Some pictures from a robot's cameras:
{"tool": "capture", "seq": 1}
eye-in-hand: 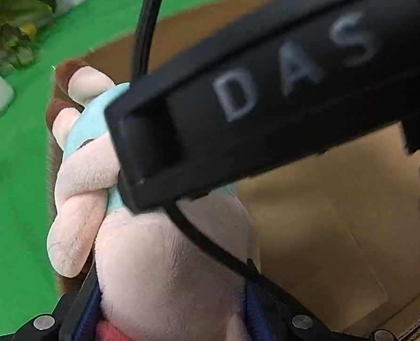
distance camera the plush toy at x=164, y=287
8.0cm.

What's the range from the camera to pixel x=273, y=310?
8.3cm.

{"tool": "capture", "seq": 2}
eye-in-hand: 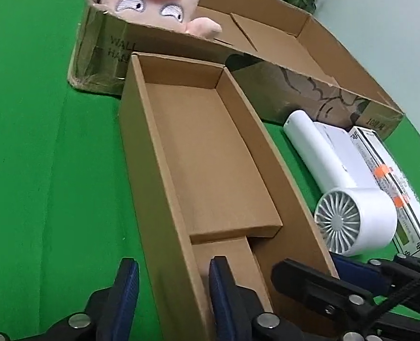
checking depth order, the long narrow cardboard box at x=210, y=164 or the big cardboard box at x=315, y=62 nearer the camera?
The long narrow cardboard box.

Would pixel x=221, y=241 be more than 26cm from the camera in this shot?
Nope.

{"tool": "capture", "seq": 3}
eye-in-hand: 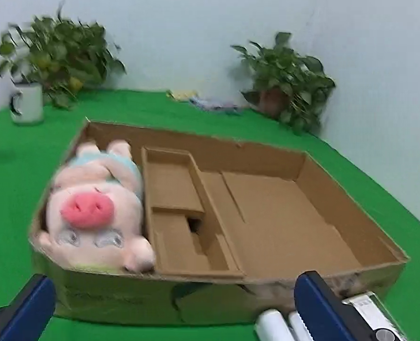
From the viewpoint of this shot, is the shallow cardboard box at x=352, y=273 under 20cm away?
Nope.

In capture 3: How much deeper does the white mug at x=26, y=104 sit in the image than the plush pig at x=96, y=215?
41.6cm.

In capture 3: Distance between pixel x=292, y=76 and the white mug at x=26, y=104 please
97.4cm.

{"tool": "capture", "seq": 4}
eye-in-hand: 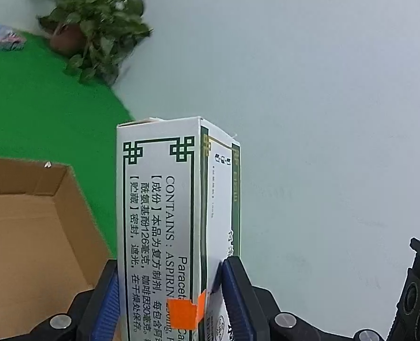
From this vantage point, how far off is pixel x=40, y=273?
33.1cm.

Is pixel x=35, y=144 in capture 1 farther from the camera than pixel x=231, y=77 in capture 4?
Nope.

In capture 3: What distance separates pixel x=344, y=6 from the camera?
100.1cm.

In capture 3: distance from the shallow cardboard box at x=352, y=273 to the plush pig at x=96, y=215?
27.0cm.

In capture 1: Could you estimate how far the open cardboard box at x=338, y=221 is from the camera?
20.3cm.

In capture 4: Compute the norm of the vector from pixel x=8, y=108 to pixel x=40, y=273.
40.8cm.

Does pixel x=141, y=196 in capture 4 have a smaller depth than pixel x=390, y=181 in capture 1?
Yep.

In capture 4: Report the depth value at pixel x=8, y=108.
52.2cm.

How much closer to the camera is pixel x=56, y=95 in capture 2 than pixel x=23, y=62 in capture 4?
46.0cm.

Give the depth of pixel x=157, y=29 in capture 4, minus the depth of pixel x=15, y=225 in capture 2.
73.2cm.

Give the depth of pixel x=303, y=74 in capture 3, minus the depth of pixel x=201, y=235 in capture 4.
103.0cm.

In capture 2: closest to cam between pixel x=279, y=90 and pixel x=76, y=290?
Pixel x=76, y=290.

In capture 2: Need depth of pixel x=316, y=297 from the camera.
11.9cm.

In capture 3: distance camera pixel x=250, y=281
24.0cm.

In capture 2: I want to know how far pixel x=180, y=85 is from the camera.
23.1cm.

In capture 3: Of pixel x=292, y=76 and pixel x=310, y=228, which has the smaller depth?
Pixel x=310, y=228.

